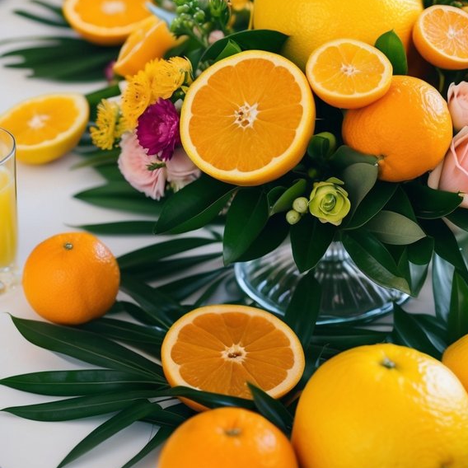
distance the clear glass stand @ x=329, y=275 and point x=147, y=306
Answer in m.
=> That's roughly 0.149 m.
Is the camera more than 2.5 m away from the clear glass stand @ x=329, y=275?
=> No
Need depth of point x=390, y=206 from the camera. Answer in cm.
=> Depth: 124.5 cm.
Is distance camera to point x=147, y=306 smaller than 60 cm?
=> No
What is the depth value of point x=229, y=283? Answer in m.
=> The depth is 1.357 m.
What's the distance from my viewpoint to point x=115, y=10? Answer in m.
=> I'd say 1.648 m.
